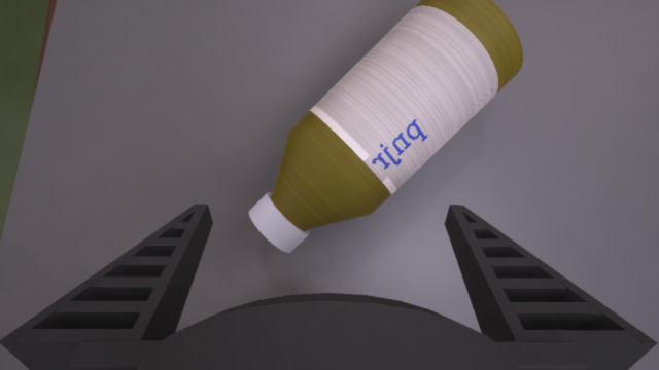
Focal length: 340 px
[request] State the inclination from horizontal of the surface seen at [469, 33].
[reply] 3 degrees
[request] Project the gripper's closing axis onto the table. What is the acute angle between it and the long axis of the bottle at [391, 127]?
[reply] 44 degrees
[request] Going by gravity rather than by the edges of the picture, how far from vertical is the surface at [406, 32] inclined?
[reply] 44 degrees
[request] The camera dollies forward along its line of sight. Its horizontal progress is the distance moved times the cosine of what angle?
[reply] 87 degrees
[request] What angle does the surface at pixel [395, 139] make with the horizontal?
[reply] 19 degrees
